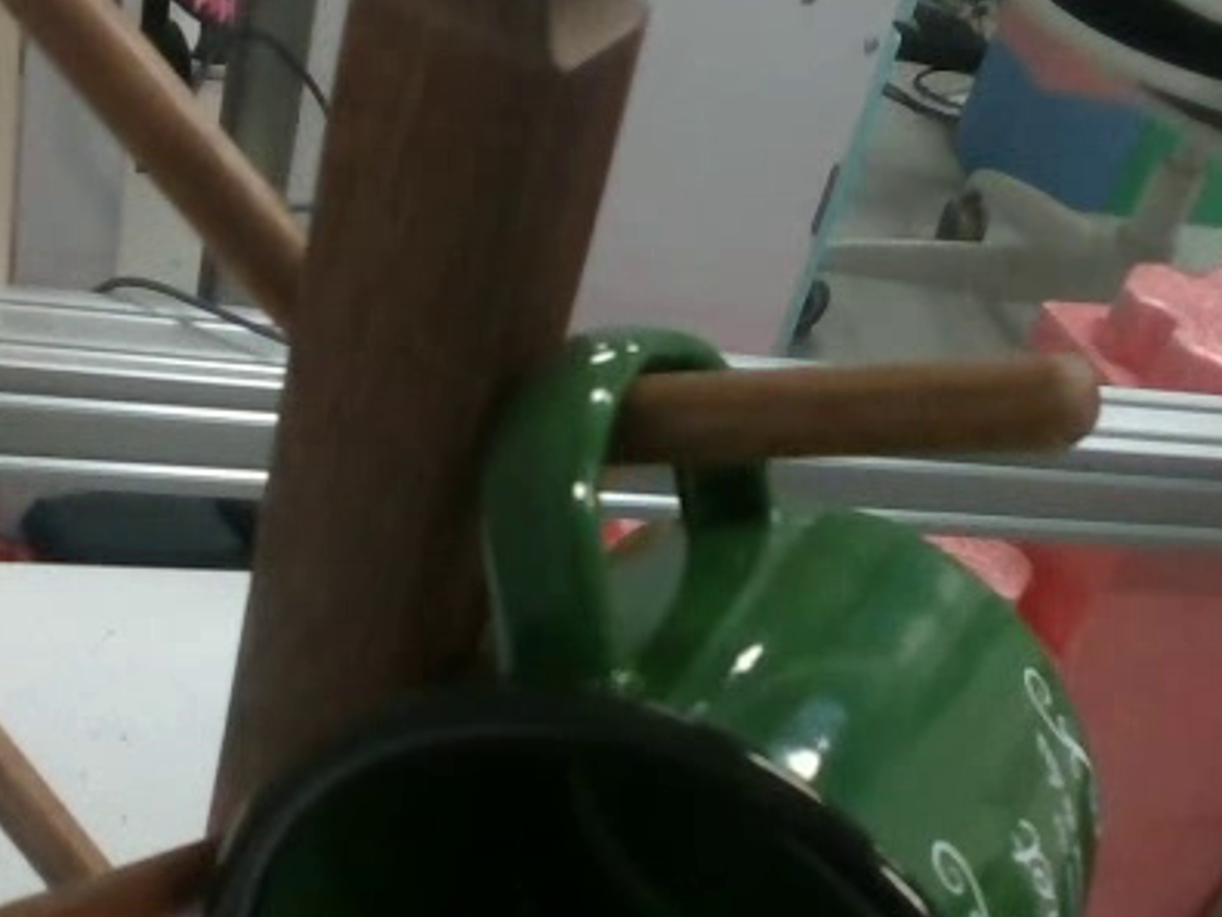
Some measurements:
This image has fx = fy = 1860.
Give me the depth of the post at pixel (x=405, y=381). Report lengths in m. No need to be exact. 0.19 m.
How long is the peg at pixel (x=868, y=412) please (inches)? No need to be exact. 2 in.
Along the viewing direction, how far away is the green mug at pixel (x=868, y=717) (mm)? 189 mm.
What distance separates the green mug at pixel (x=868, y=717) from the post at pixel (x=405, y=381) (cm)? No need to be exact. 6 cm.
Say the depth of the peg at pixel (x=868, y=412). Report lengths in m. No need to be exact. 0.18 m.
